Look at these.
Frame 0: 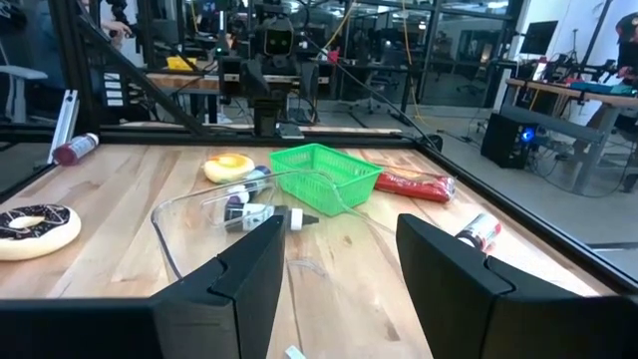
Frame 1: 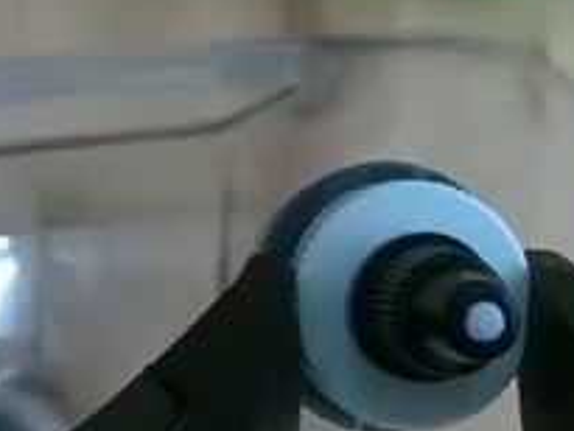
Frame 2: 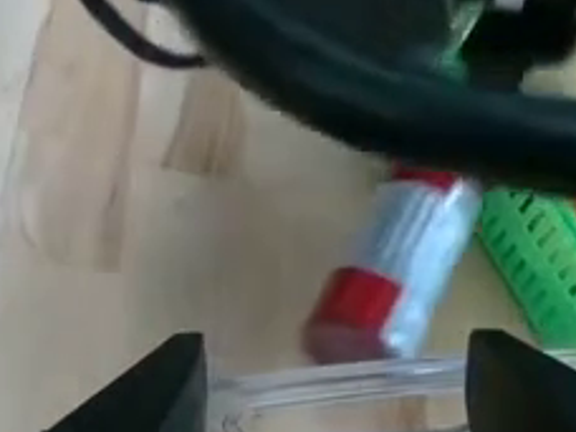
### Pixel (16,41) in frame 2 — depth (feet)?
1.1

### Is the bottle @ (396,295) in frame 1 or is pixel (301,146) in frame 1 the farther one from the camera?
pixel (301,146) in frame 1

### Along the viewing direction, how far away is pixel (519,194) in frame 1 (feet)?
0.8

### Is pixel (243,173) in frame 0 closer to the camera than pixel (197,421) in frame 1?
No

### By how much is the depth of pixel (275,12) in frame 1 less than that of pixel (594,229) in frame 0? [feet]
6.5

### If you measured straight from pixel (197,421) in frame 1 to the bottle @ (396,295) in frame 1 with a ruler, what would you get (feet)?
0.1

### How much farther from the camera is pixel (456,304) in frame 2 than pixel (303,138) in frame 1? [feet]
0.3

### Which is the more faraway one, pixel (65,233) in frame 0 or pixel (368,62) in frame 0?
pixel (368,62) in frame 0

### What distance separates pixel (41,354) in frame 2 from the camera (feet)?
0.8

